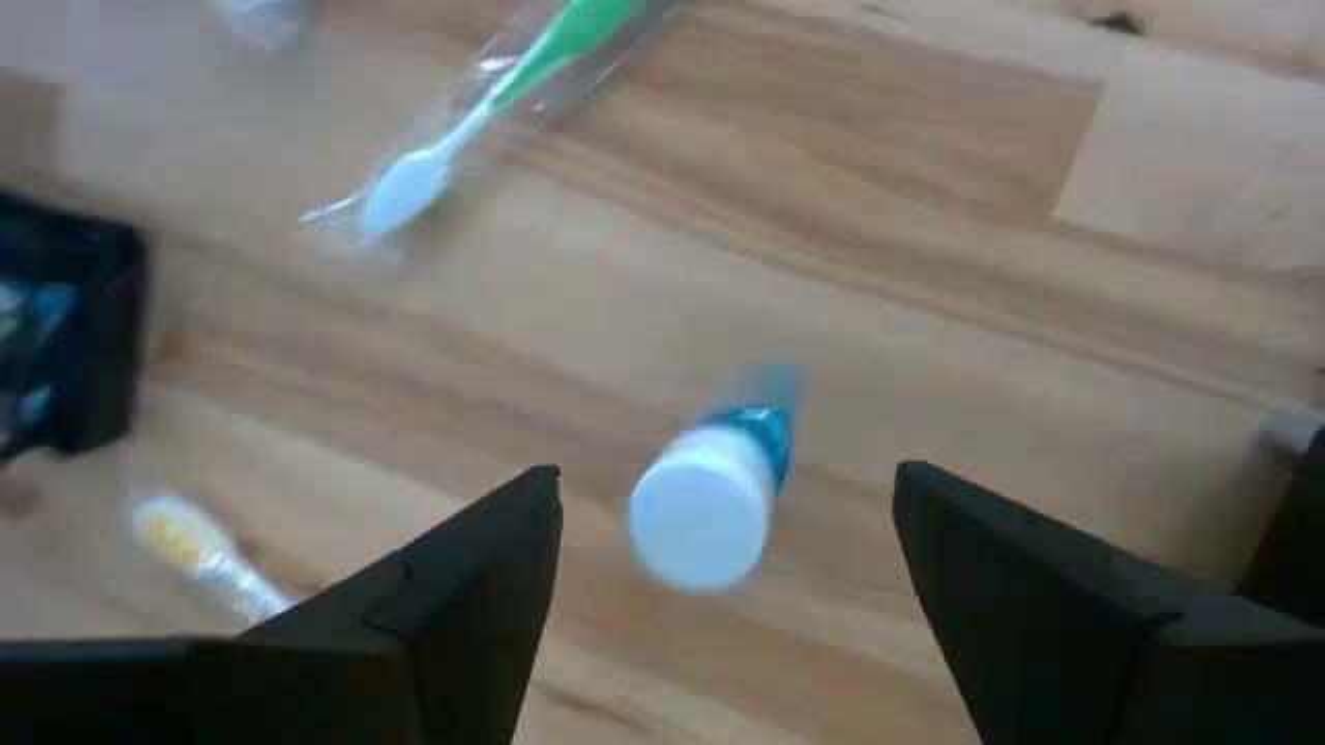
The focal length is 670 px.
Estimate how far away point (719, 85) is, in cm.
18.2
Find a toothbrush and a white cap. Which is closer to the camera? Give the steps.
Toothbrush: pixel (181, 534), depth: about 23.2 cm
White cap: pixel (700, 497), depth: about 11.1 cm
Comparison: 11.1 < 23.2
Closer: white cap
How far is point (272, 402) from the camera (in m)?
0.224
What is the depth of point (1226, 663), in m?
0.051
